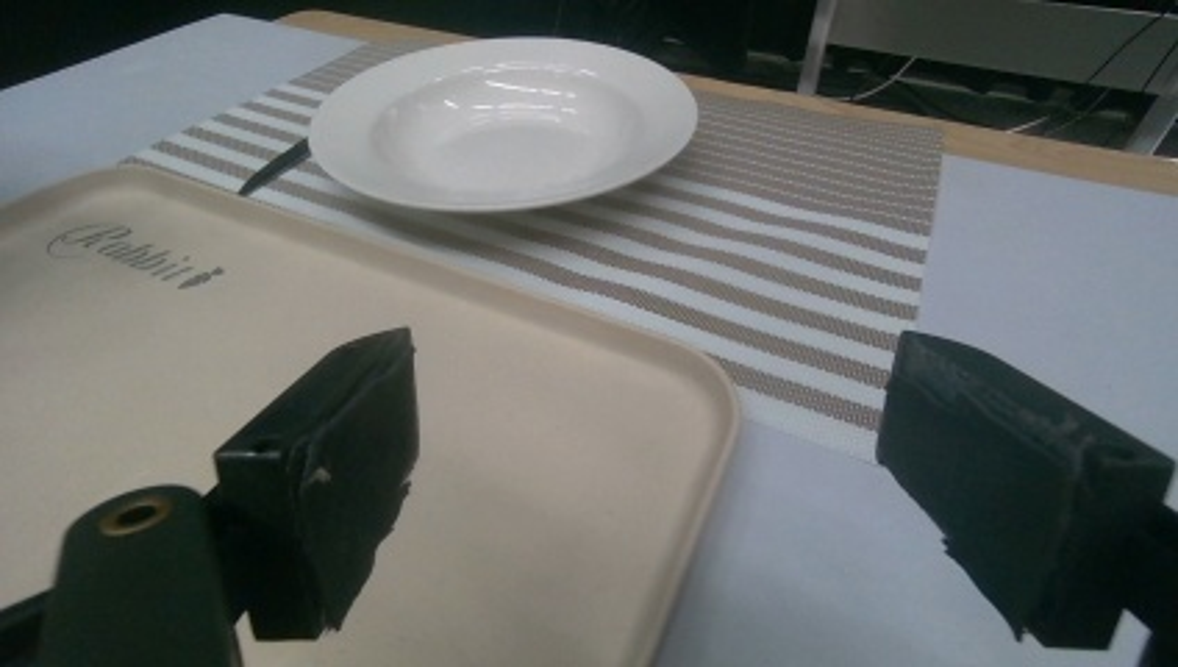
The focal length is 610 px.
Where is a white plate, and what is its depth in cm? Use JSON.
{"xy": [495, 123], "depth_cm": 38.5}
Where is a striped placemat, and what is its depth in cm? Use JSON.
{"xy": [751, 254], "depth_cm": 29.5}
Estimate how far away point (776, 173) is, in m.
0.350
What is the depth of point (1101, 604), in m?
0.064
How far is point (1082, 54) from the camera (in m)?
1.298
